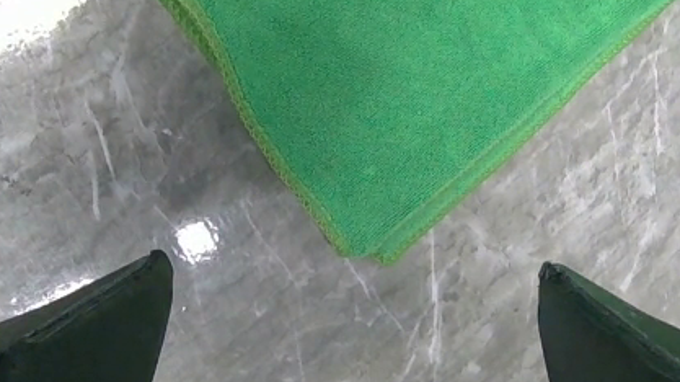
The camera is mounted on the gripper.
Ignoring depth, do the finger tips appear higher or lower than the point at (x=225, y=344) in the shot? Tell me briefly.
The finger tips are higher in the shot.

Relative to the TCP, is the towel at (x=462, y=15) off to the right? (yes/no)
Yes.

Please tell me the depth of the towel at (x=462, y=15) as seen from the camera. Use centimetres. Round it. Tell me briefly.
Looks like 26 cm.

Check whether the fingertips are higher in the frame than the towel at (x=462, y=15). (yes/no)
No.

